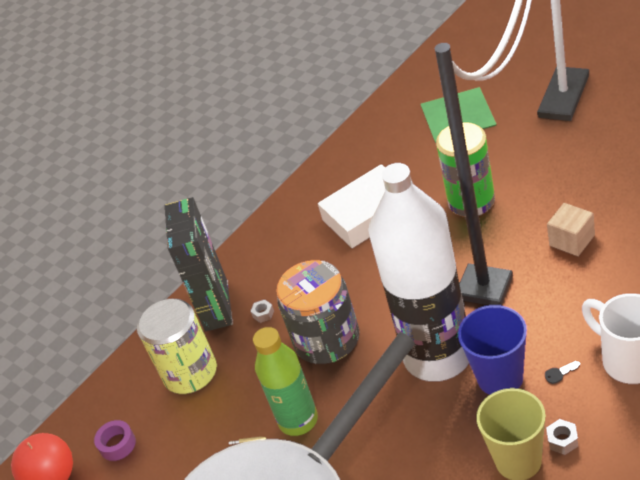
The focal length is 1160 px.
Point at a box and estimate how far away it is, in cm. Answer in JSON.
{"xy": [354, 207], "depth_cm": 162.5}
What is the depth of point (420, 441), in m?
1.374
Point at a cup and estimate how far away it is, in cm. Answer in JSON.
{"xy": [495, 339], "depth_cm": 140.7}
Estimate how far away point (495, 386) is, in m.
1.376
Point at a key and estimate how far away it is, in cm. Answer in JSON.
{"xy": [559, 373], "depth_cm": 139.4}
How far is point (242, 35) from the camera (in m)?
3.677
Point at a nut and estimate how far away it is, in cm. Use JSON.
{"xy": [559, 430], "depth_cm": 133.4}
